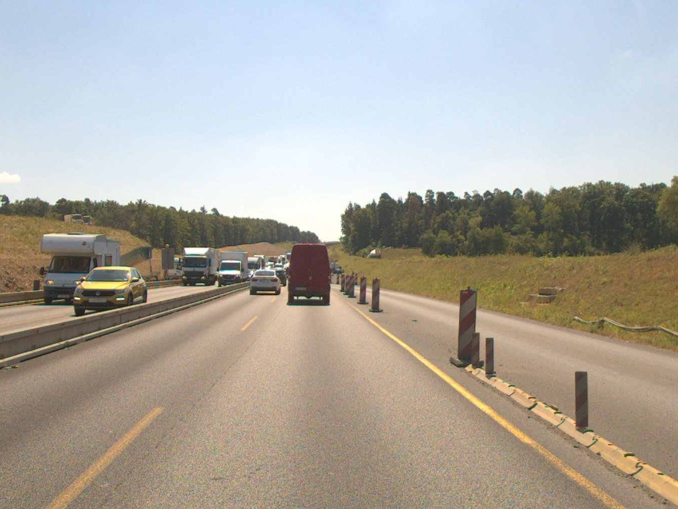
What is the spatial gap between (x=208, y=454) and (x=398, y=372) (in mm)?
6018

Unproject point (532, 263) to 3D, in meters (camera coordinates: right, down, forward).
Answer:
(11.65, 0.51, 49.13)

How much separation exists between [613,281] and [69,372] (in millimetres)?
26826

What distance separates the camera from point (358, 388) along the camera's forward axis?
10762mm

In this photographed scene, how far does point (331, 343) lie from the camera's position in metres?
17.3

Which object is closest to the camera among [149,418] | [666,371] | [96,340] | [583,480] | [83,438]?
[583,480]

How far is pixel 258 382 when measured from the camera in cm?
1113

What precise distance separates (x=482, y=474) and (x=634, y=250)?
33.3m

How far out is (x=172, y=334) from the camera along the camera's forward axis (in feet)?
63.9

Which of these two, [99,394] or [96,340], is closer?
[99,394]

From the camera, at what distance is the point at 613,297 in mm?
31641

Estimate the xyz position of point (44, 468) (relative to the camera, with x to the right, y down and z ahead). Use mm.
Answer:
(-2289, 1588, 6252)

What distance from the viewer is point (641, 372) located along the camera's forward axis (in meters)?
13.0

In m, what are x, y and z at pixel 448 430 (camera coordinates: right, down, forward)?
(1.07, 1.65, 7.95)

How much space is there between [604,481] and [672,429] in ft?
7.97

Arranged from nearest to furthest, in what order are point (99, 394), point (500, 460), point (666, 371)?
point (500, 460) → point (99, 394) → point (666, 371)

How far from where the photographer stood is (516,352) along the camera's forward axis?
1595 centimetres

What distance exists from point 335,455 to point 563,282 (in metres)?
34.7

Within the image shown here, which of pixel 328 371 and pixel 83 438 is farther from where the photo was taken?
pixel 328 371

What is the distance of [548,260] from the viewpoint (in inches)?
1805

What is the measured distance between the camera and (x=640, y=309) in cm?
2818

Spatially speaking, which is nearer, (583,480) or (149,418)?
(583,480)

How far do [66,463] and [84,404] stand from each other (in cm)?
294
